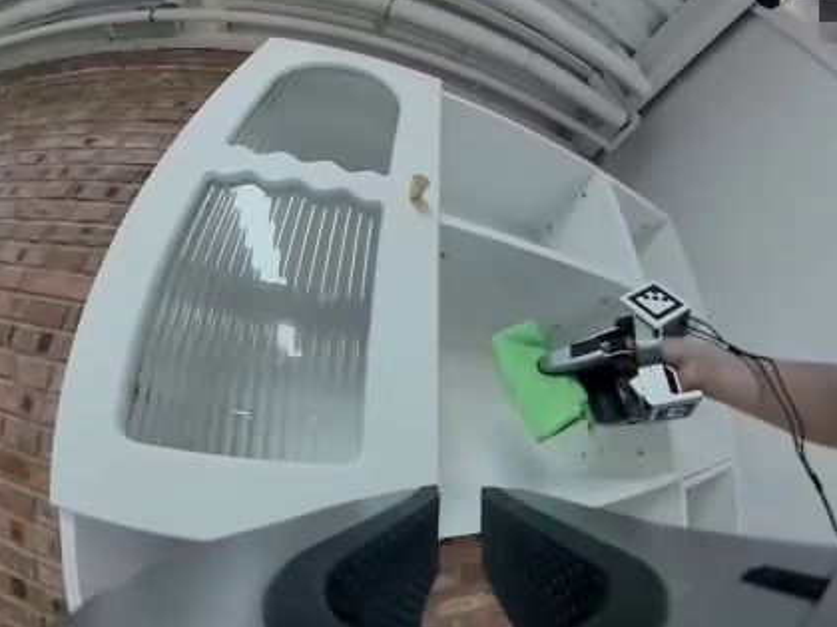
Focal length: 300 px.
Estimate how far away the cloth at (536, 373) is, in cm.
38.0
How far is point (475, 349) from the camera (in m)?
0.581
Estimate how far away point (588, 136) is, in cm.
109.4
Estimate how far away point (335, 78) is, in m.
0.334
